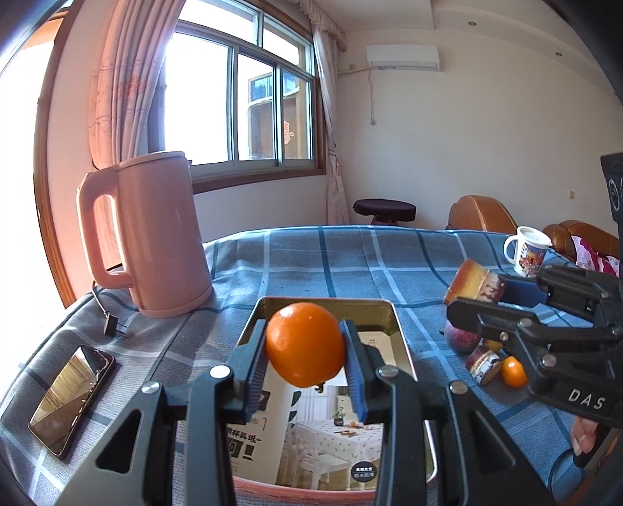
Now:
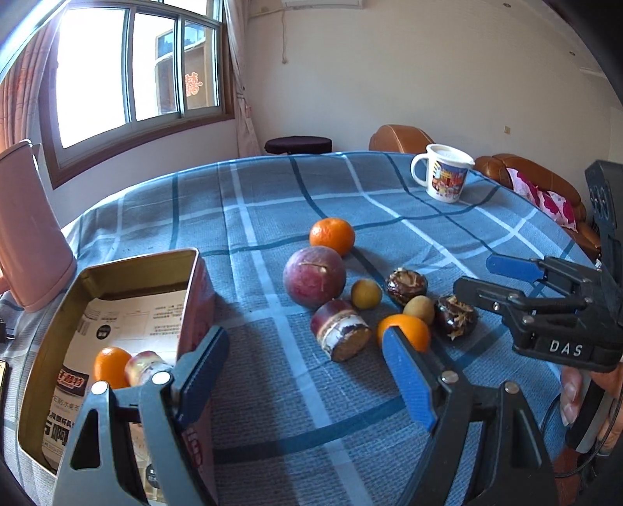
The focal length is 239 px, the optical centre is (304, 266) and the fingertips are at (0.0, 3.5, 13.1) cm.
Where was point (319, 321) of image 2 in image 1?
[474, 357]
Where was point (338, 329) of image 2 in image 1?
[489, 361]
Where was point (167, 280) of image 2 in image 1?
[353, 322]
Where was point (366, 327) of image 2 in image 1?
[501, 360]
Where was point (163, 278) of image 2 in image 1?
[349, 320]
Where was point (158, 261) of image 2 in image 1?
[348, 305]
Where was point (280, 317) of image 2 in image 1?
[441, 357]
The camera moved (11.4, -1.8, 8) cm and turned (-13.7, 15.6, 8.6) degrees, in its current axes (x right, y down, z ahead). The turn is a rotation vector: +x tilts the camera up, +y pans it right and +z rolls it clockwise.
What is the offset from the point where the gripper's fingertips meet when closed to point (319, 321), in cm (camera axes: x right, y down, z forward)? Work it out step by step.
Same point in image 1: (474, 357)
Lens distortion: too large to triangulate
Depth by eye ≈ 15.6 cm
Right of the camera = (x − centre x) × depth / focal length = (319 − 304) × 15.6 / 239 = 1.0 cm
Down from the camera = (y − centre y) × depth / focal length = (321 − 266) × 15.6 / 239 = 3.6 cm
From the fingertips = (right, down, depth) − fingertips = (1.0, 3.6, 15.6) − (0.0, 3.5, 13.1) = (1.0, 0.1, 2.5) cm
If I closed now, would that point be between the fingertips? no
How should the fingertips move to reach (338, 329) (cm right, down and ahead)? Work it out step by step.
Same point in image 1: (489, 361)
Lens distortion: too large to triangulate
Depth by eye ≈ 14.3 cm
Right of the camera = (x − centre x) × depth / focal length = (338 − 304) × 14.3 / 239 = 2.0 cm
Down from the camera = (y − centre y) × depth / focal length = (329 − 266) × 14.3 / 239 = 3.8 cm
From the fingertips = (right, down, depth) − fingertips = (2.0, 3.8, 14.3) − (0.0, 3.5, 13.1) = (2.0, 0.3, 1.2) cm
If I closed now, would that point be between the fingertips? maybe
